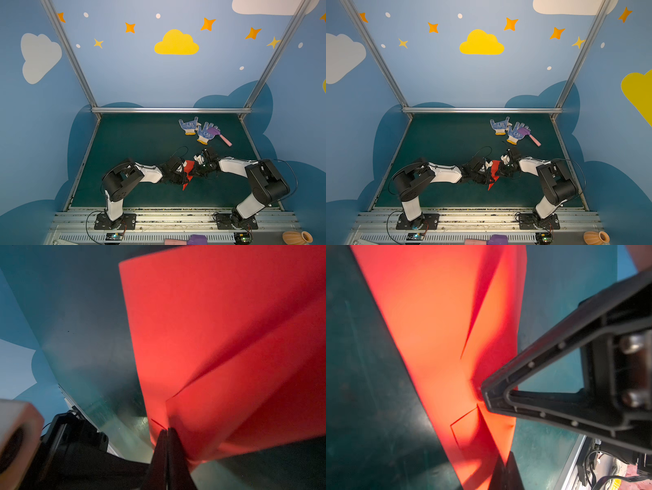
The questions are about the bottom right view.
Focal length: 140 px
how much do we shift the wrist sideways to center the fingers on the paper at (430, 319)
left by 0.033 m

